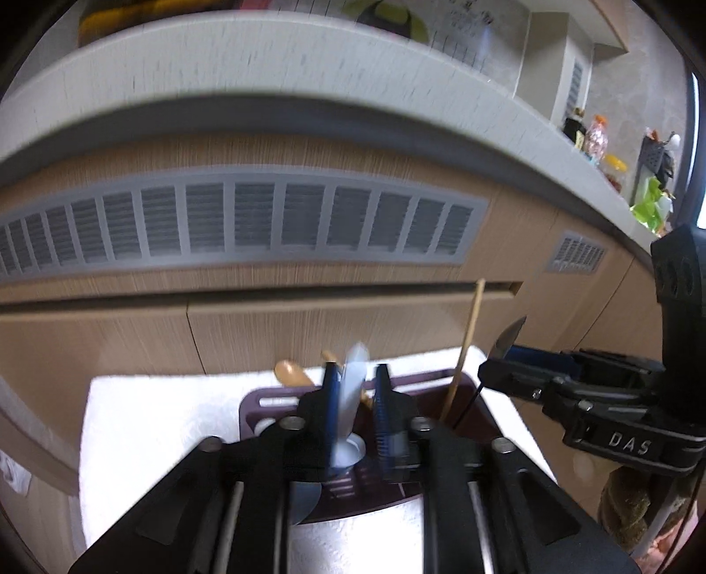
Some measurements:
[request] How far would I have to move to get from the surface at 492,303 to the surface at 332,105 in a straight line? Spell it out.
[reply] Thirty-three centimetres.
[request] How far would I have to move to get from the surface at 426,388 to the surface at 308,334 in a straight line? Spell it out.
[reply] Fourteen centimetres.
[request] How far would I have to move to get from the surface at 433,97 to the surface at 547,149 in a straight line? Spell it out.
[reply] Fifteen centimetres.
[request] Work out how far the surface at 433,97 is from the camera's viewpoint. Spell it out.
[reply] Fourteen centimetres.
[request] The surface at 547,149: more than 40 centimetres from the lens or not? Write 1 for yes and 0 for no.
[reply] 0
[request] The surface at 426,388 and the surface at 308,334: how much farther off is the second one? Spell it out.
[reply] Nine centimetres.
